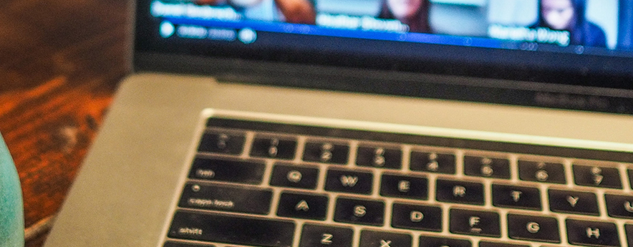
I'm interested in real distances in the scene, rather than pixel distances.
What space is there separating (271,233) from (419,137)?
12cm

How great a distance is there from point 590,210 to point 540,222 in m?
0.03

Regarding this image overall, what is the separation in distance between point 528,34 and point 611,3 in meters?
0.04

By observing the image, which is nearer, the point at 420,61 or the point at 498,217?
the point at 498,217

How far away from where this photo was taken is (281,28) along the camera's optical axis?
52 cm

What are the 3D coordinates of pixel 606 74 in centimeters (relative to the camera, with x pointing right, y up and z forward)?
(15, 3, 52)

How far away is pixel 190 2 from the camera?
0.51 metres

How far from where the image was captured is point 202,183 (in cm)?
45

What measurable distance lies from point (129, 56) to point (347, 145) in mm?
139

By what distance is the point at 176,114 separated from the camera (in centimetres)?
50

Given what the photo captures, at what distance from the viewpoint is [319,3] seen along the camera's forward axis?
1.69 ft

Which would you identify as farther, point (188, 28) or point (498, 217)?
point (188, 28)

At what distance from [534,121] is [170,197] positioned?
0.20 m

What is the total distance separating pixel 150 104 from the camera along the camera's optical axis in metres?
0.51

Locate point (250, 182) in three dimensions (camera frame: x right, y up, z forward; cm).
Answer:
(-3, -3, 45)

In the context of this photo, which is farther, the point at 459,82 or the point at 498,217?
the point at 459,82

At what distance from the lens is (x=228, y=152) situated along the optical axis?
0.47 meters

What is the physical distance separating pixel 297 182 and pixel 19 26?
0.28m

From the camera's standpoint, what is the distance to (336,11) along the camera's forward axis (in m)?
0.52

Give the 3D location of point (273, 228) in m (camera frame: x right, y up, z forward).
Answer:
(-0.02, -0.05, 0.42)

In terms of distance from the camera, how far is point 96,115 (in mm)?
532
